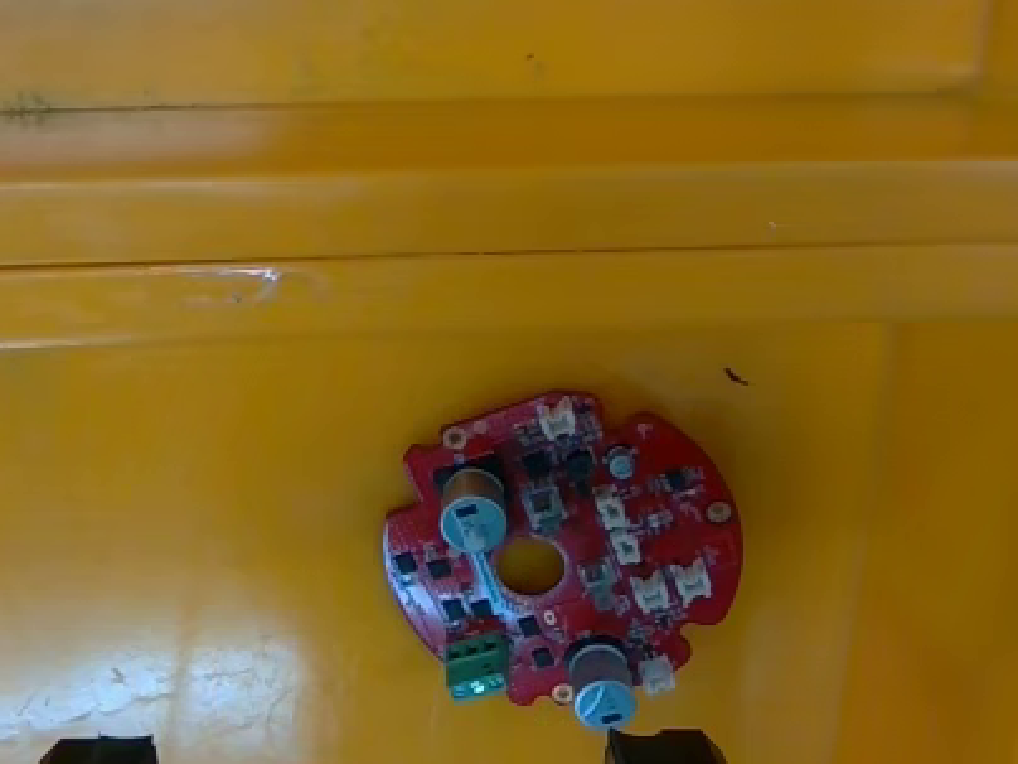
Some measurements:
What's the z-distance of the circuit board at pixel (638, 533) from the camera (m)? 0.252 m
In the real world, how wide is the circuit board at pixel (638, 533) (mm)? 92 mm
